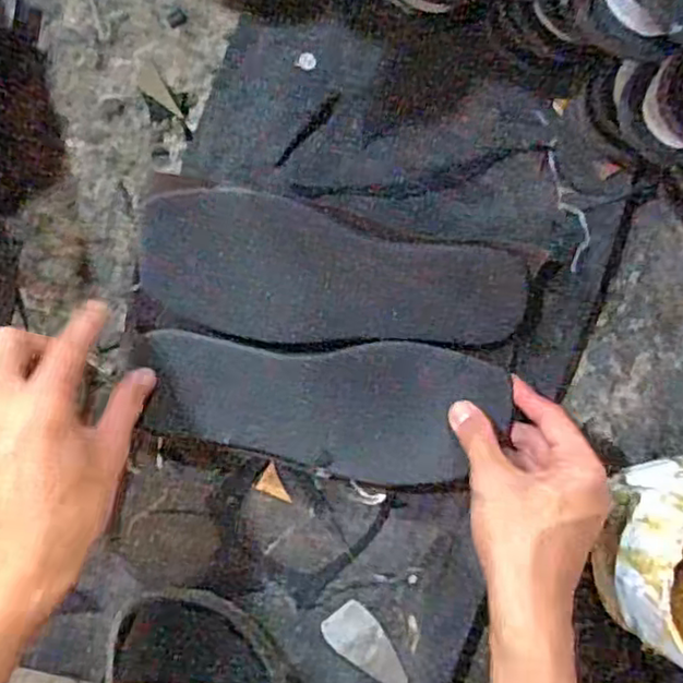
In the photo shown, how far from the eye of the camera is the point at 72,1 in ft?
1.511

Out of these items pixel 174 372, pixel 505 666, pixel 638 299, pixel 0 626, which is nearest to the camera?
pixel 0 626

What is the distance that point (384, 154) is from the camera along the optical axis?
1.575ft

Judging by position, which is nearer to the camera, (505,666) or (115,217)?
(505,666)

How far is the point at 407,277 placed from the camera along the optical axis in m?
0.488

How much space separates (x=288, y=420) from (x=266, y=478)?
0.040 metres

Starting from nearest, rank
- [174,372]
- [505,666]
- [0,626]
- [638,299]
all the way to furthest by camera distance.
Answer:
[0,626]
[505,666]
[174,372]
[638,299]

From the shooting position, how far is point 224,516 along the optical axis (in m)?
0.462

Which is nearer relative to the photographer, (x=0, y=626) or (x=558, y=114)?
(x=0, y=626)

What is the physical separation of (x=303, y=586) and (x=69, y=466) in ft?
0.605

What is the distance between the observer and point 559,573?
0.375 meters

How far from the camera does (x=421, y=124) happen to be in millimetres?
481

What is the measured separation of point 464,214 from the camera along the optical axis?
49.2cm

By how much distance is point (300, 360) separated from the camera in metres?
0.480

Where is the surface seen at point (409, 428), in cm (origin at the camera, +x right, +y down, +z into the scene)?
(4.5, 5.8, 47.2)

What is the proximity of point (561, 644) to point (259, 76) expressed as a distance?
388 mm

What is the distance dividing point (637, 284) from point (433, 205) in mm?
161

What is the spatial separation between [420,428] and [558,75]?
25.2cm

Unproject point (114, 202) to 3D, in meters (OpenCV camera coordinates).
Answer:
(-0.150, -0.092, 0.468)

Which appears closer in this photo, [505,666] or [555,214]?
[505,666]

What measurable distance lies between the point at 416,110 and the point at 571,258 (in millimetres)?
148

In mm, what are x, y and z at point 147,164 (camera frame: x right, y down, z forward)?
(-128, -117, 470)

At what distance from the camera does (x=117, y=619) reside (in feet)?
1.455
